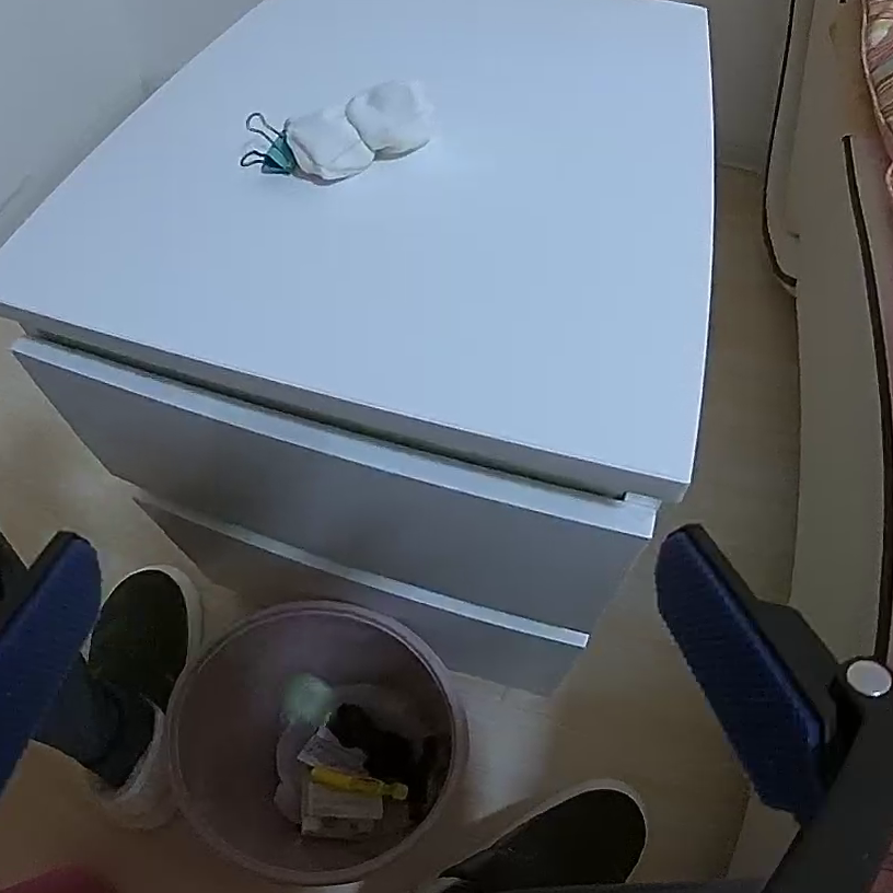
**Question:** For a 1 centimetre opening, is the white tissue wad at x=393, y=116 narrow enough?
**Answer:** No.

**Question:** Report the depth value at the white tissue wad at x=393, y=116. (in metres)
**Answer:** 0.297 metres.

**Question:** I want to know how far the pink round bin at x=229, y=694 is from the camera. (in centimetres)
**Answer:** 48.2 centimetres.

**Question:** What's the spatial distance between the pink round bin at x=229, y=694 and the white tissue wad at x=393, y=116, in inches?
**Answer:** 17.5 inches.

